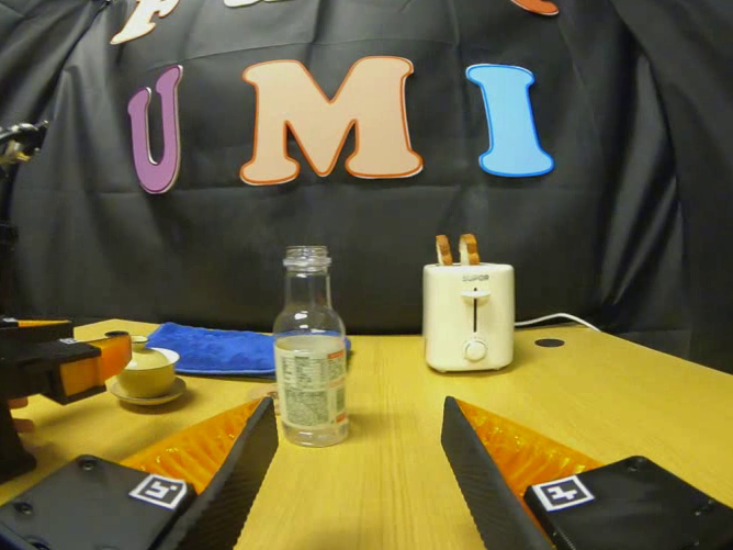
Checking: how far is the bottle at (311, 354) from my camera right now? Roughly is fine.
about 26 centimeters
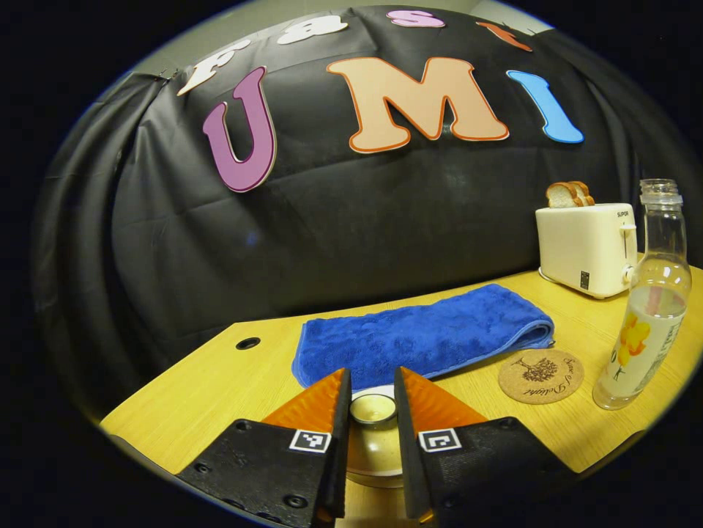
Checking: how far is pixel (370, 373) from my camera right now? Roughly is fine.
about 21 centimeters
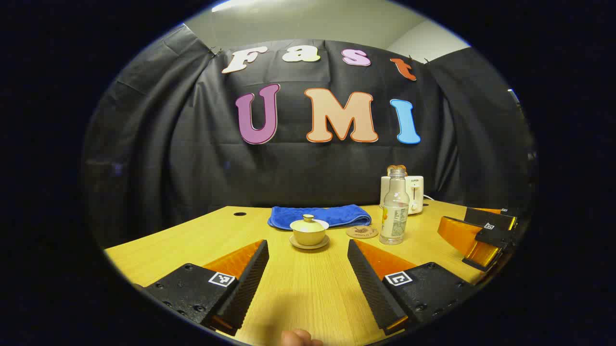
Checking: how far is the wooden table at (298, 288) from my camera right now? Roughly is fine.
about 16 centimeters
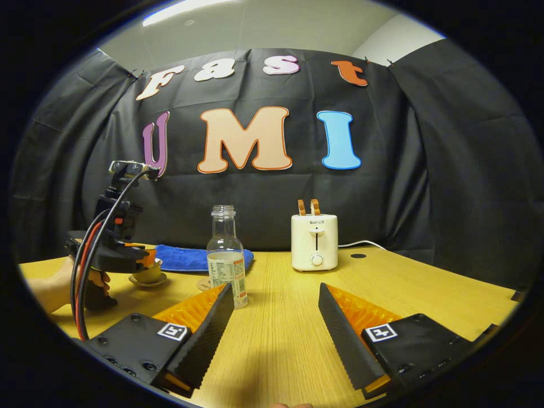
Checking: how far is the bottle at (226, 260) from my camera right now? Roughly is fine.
about 25 centimeters
